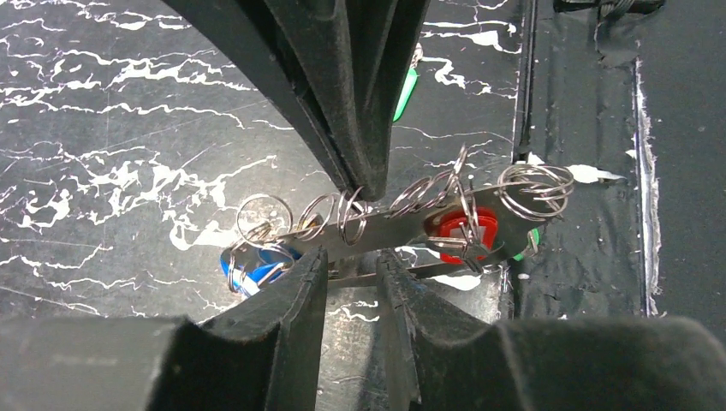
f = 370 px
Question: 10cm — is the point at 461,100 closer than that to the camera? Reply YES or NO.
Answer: NO

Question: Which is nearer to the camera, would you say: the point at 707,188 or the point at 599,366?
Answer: the point at 599,366

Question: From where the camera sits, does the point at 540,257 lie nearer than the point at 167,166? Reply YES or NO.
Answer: YES

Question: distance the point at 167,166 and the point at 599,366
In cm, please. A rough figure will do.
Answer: 30cm

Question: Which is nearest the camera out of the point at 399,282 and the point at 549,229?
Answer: the point at 399,282

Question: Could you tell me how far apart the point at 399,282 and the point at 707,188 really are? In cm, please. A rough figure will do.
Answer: 21cm

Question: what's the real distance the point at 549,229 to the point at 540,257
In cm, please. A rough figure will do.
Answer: 2cm

